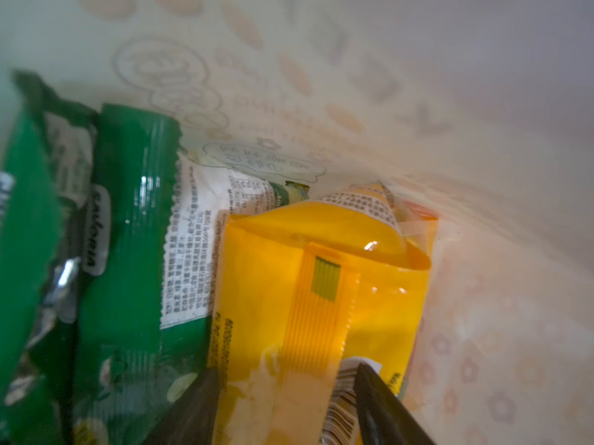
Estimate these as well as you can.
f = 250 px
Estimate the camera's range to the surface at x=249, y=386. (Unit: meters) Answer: 0.087 meters
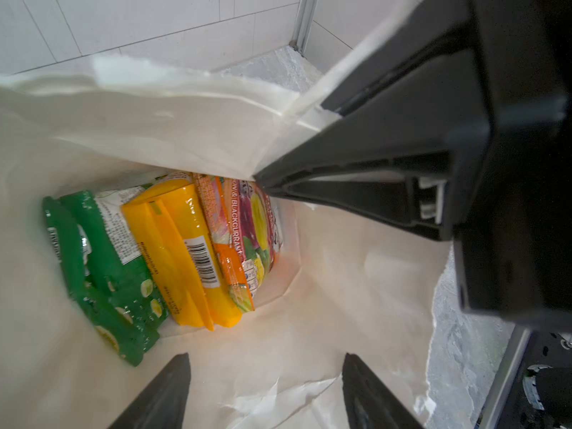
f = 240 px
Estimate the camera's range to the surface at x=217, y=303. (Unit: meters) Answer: 0.205 meters
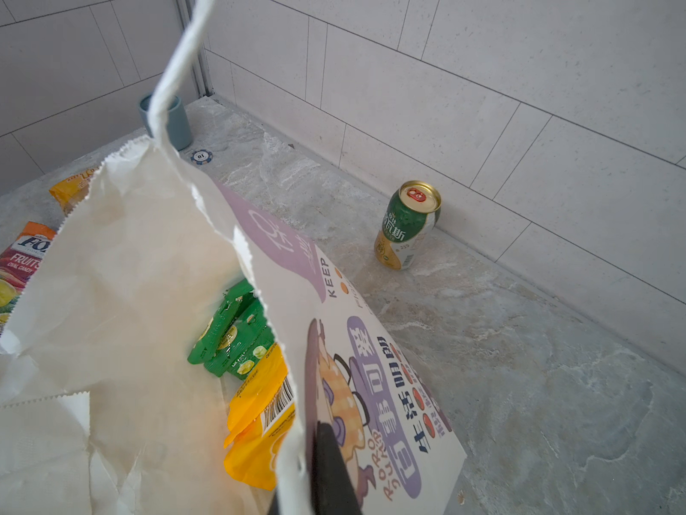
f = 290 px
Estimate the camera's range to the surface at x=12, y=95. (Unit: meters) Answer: 0.443 meters
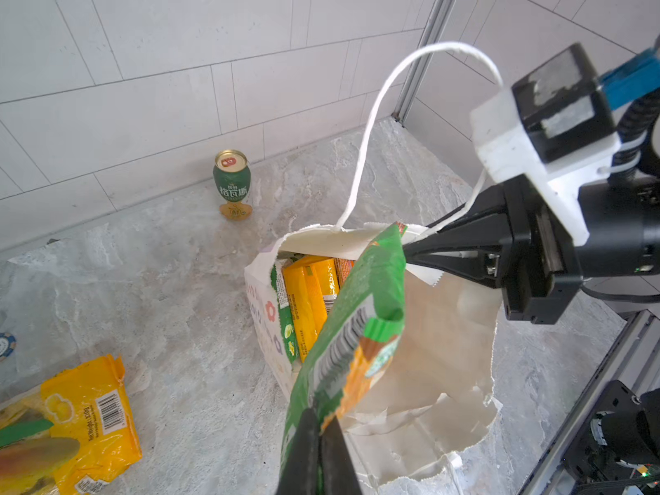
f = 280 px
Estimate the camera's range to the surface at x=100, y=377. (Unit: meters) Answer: 0.323 meters
